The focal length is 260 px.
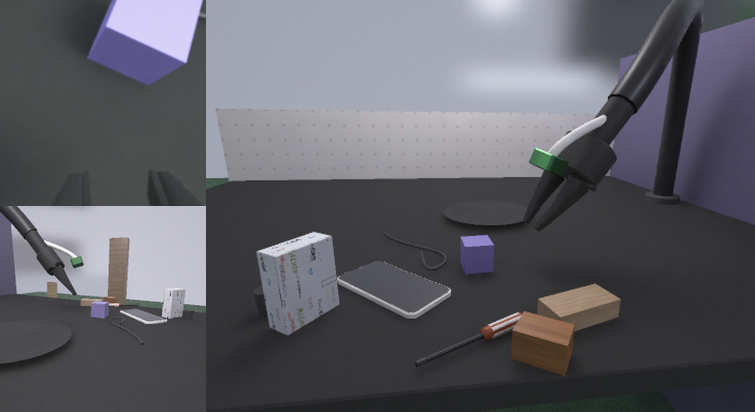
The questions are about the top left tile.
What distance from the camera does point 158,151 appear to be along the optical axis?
16.6 centimetres

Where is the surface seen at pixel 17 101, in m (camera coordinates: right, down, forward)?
(-0.049, -0.001, 0.149)

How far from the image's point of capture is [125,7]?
0.425 feet

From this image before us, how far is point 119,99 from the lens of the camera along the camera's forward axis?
0.166 metres

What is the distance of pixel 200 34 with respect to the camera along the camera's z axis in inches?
7.59

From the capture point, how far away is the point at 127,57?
147 millimetres

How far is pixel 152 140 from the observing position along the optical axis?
0.166m

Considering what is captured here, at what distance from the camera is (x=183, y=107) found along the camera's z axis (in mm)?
177

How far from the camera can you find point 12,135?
0.145 m

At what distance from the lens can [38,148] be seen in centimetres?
14.7
